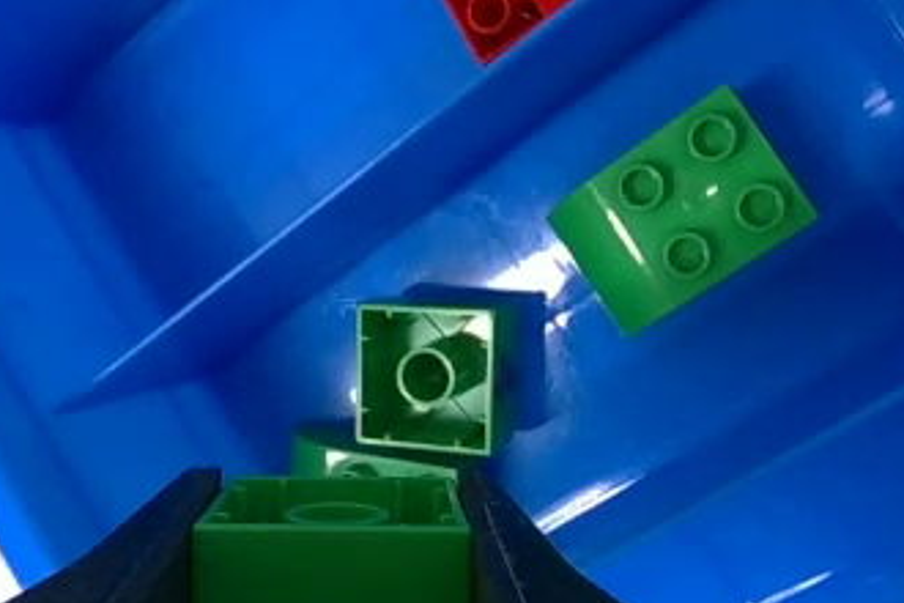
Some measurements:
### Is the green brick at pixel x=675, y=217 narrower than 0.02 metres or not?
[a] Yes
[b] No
b

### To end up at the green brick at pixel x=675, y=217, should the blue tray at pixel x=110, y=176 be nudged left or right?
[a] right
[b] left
a

